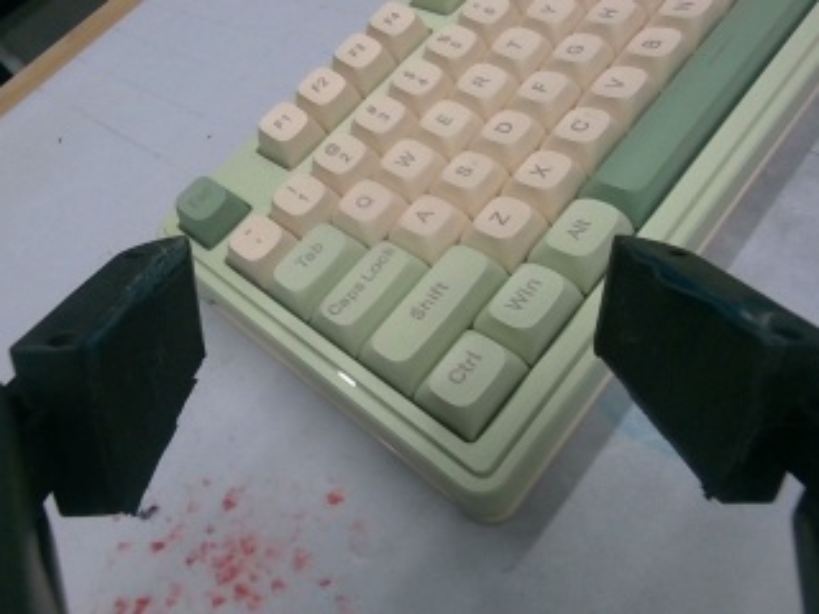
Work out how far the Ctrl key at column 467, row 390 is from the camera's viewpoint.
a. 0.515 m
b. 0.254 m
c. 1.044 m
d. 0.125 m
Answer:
d.
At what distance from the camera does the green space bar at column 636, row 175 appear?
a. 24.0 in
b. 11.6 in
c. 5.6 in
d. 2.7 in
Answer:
c.
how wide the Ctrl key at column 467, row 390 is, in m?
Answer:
0.016 m.
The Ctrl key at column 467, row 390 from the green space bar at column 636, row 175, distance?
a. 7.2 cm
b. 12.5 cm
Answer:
a.
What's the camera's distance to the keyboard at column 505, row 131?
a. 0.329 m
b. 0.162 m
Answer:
b.
